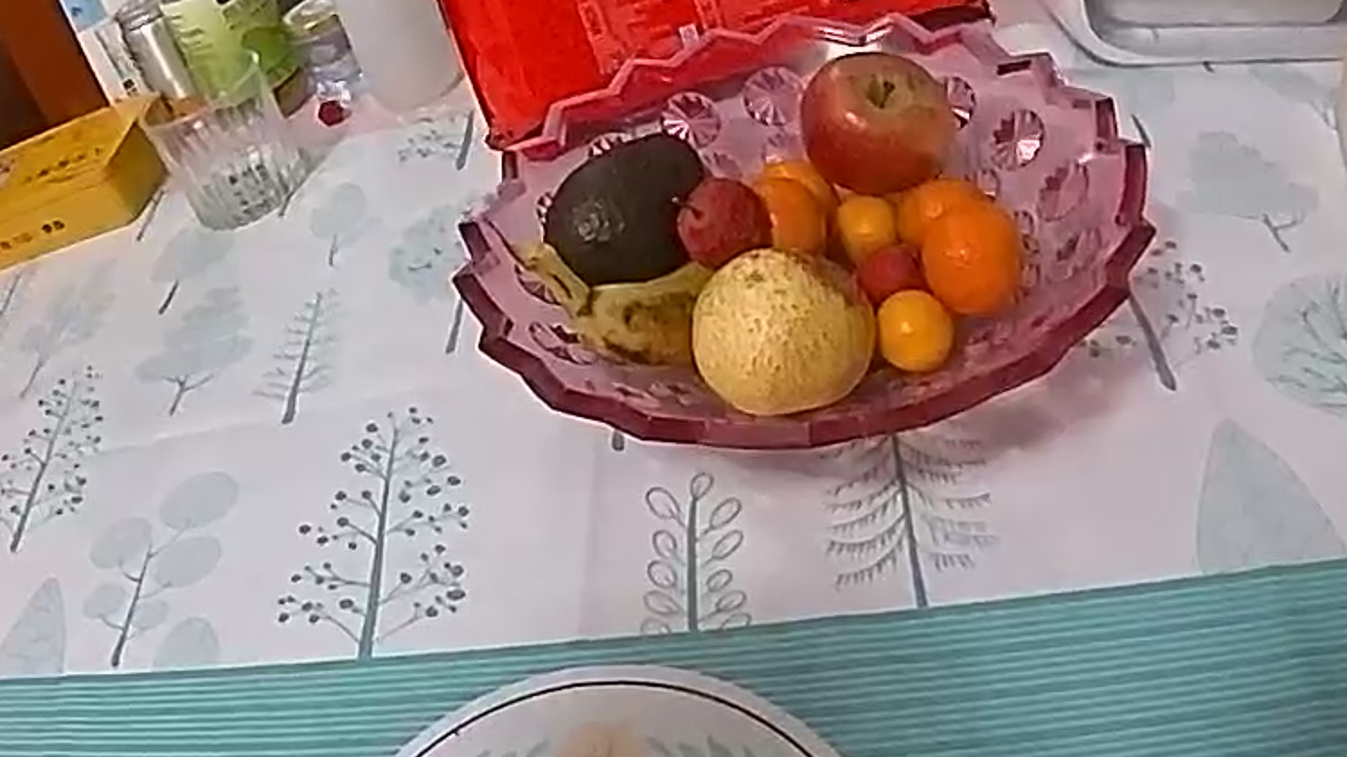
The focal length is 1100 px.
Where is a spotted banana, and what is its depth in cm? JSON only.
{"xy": [617, 324], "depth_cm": 39.9}
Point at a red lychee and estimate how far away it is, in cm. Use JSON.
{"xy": [725, 222], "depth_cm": 40.7}
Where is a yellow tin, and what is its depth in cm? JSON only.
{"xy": [51, 195], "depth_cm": 62.2}
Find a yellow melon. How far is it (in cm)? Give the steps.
Location: (783, 333)
Edges: (691, 333), (873, 333)
Size in pixels = 873 - 691 = 182 px
True size: about 6.5 cm
Depth = focal length * true size / size in pixels = 1100 * 6.5 / 182 = 39.3 cm
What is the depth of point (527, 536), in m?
0.422
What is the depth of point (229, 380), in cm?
51.8
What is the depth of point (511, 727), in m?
0.374
